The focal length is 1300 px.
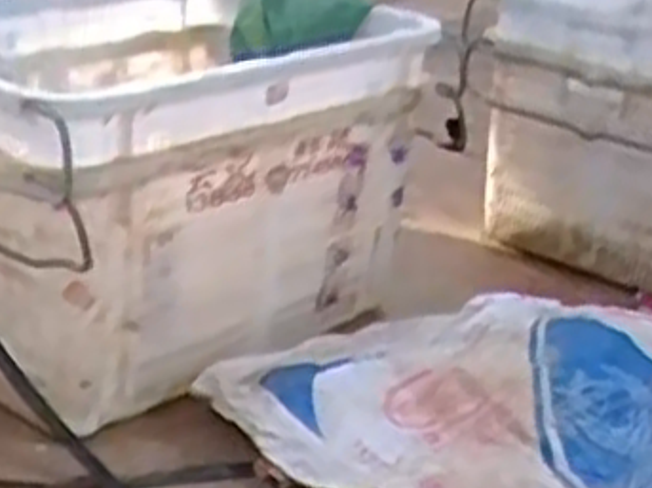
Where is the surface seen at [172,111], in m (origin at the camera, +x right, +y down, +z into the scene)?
(-0.164, -0.142, 1.394)

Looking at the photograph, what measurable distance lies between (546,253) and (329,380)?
2.083 ft

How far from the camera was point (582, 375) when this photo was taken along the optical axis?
1507 millimetres

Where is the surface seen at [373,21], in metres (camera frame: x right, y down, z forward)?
(0.060, -0.281, 1.641)

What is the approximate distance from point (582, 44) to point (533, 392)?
0.588 meters

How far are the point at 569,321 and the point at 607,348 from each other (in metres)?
0.056

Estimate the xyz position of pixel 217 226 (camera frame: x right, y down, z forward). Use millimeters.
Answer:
(-123, -19, 1478)

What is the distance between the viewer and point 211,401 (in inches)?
57.80

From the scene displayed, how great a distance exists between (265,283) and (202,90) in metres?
0.288

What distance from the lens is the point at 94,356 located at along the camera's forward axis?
4.658ft

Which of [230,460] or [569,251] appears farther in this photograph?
[569,251]

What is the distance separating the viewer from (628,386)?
1508 mm

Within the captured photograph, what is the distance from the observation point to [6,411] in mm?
1506

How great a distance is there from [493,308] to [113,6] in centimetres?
67.4

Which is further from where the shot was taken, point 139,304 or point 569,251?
point 569,251

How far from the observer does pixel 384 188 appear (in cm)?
166.7

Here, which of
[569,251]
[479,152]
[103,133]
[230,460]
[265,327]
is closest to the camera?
[103,133]

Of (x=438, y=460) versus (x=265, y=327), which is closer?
(x=438, y=460)

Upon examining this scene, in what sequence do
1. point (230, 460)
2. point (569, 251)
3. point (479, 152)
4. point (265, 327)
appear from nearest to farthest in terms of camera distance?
point (230, 460) → point (265, 327) → point (569, 251) → point (479, 152)

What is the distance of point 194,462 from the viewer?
4.792 feet

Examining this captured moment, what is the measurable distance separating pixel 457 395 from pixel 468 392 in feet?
0.044

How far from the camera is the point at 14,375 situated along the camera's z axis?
4.785ft

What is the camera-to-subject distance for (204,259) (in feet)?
4.867
